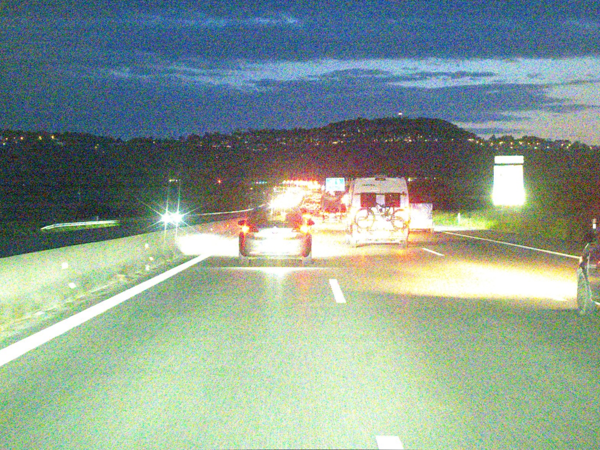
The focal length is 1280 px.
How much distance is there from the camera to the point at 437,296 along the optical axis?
70.5 feet

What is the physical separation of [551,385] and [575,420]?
5.61 feet

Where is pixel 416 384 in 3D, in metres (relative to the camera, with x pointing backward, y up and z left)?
(-11.10, -1.37, -1.01)

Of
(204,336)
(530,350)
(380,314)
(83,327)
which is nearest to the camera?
(530,350)

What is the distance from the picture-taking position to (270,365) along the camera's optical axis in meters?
12.4

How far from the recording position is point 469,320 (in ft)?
56.7

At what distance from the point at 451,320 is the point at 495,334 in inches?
75.1

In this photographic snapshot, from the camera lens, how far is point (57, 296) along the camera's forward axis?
60.5 ft

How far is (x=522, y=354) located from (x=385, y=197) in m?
29.8

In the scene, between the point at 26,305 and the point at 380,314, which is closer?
the point at 26,305

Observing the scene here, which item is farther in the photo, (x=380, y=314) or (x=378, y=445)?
(x=380, y=314)

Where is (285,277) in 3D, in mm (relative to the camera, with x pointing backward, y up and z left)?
(-26772, -1093, 299)

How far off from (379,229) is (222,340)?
91.9 ft

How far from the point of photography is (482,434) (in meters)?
8.81

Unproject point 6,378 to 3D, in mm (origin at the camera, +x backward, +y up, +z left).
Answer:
(-11374, -1345, 2587)

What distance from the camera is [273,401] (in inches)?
398

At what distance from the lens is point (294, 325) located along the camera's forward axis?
54.0 ft

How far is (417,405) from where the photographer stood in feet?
32.7

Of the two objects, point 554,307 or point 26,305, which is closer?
point 26,305

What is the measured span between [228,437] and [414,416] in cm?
160

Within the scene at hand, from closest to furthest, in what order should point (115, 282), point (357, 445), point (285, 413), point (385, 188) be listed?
1. point (357, 445)
2. point (285, 413)
3. point (115, 282)
4. point (385, 188)

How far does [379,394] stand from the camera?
10.5 meters

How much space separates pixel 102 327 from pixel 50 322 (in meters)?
0.91
